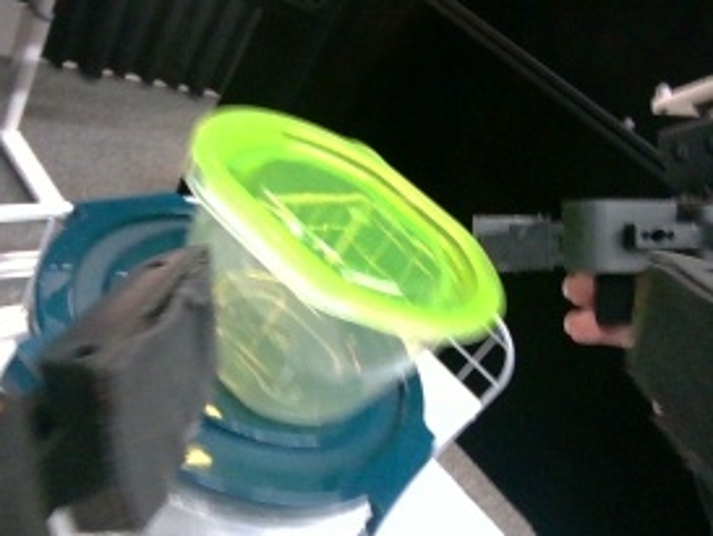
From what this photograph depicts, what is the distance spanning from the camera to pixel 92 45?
7.166 ft

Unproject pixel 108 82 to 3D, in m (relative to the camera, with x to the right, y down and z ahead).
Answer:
(-0.998, -0.749, 2.288)

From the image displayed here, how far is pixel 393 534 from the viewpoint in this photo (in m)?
0.509

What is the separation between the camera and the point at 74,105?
2.014 metres

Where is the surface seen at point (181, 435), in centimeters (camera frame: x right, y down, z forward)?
(-2.6, 2.5, 8.7)

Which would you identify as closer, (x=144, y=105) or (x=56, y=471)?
(x=56, y=471)

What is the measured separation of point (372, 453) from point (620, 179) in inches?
40.66

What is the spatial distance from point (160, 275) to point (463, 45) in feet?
4.203

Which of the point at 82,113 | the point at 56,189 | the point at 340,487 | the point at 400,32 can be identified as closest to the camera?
the point at 340,487

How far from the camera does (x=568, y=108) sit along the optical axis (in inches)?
43.75

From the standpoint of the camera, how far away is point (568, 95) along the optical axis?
1111 millimetres

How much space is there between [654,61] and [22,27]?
1.537 meters

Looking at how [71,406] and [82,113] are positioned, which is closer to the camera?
[71,406]

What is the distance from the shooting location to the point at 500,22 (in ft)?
4.013

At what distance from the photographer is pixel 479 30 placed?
120.4cm

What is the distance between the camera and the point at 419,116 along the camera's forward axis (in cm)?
131.3

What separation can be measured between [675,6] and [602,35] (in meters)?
0.134
